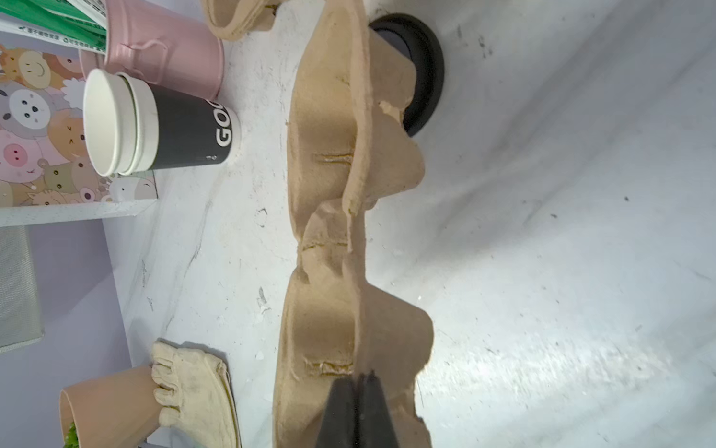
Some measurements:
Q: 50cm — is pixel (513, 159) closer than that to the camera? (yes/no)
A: Yes.
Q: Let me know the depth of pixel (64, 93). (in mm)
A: 445mm.
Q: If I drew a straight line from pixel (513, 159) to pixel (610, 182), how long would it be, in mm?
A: 50mm.
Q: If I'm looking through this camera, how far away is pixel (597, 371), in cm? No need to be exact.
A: 19cm.
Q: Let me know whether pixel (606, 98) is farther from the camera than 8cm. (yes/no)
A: Yes.
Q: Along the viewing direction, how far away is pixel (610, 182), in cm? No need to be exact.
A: 17cm.
